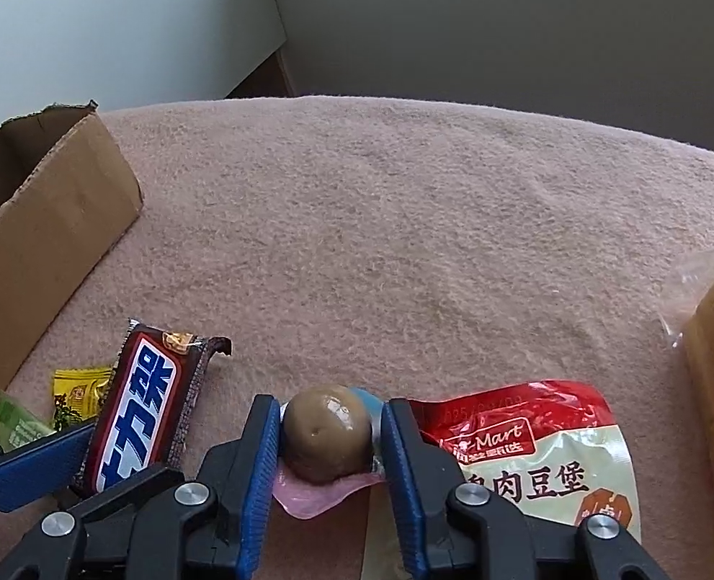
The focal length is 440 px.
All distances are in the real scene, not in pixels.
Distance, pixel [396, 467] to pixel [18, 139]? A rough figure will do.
321 mm
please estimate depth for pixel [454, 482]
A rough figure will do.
83 mm
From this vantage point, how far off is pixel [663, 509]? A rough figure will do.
93 mm
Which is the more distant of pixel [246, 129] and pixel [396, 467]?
pixel [246, 129]
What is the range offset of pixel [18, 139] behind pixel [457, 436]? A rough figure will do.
123 mm
